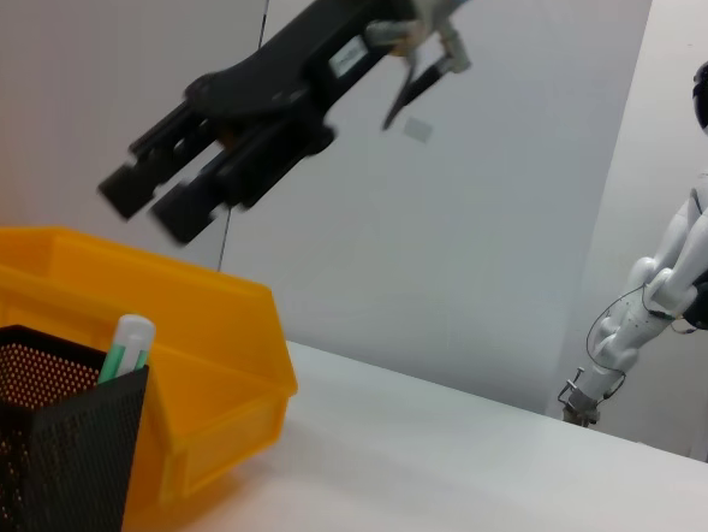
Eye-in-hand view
The z-distance from the camera to pixel (384, 99) is 79.6 centimeters.
The z-distance from the camera to pixel (440, 525) is 46.8 centimeters.
The z-distance from the camera to pixel (480, 60) is 77.0 centimeters.
The z-distance from the camera to pixel (360, 301) is 82.7 centimeters.
The z-distance from the camera to pixel (435, 255) is 80.3 centimeters.
The z-distance from the camera to pixel (144, 226) is 69.5 centimeters.
From the look of it, pixel (670, 61) is 230.8 centimeters from the camera.
